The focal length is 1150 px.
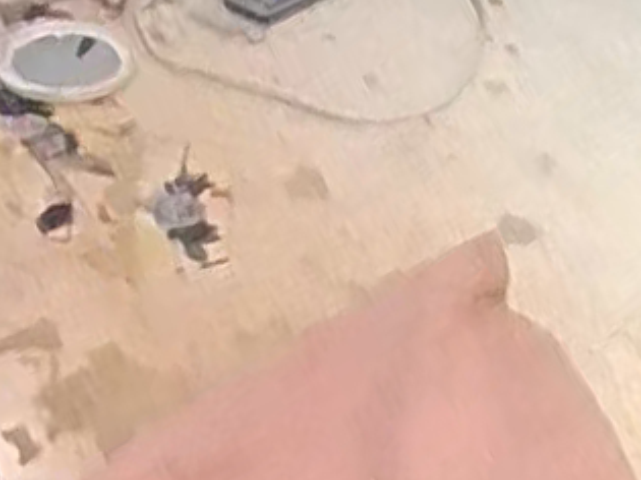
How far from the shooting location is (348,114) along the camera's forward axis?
0.605m

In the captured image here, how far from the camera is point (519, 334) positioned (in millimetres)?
461

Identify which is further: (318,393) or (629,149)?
(629,149)

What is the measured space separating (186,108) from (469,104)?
15.6 centimetres

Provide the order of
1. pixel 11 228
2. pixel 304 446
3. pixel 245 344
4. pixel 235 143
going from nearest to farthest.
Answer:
1. pixel 304 446
2. pixel 245 344
3. pixel 11 228
4. pixel 235 143

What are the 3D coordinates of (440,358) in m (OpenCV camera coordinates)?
(0.047, 0.046, 0.445)

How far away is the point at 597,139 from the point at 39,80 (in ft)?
0.988

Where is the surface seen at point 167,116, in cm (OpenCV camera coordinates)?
(-7.9, -6.4, 59.4)

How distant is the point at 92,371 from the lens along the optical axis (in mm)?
459

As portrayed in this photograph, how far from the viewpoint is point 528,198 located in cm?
56.9

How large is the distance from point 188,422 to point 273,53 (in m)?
0.283

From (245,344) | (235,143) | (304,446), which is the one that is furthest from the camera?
(235,143)

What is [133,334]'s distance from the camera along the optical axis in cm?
47.7

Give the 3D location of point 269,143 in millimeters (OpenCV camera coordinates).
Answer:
(-26, -50, 593)

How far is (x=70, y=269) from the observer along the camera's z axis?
0.504 m

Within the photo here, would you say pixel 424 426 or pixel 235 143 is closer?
pixel 424 426

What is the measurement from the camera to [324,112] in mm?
607

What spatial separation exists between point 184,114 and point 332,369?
20.7 cm

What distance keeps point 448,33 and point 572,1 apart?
0.341ft

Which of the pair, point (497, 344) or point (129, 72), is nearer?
point (497, 344)

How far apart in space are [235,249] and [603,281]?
0.170 metres

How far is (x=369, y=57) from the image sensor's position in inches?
25.63

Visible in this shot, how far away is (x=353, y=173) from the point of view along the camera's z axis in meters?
0.573
